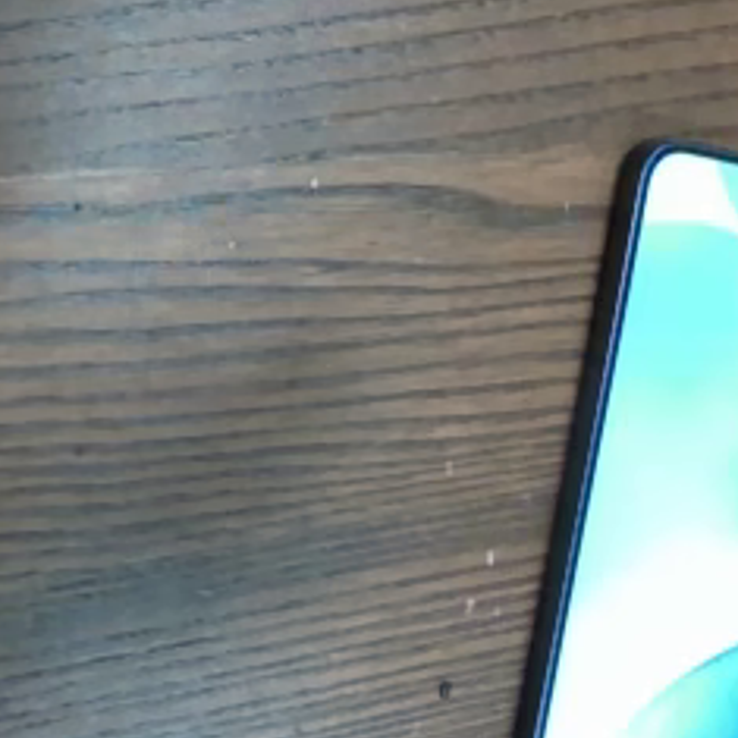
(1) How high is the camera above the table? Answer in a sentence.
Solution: The lens's height over the table is 7.2 in.
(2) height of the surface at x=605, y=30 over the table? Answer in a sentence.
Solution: Relative to the table, the height of the surface at x=605, y=30 is 0.0 in.
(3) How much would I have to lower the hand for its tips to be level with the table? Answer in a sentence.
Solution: To bring its tips level with the table, the hand must descend 3.8 in.
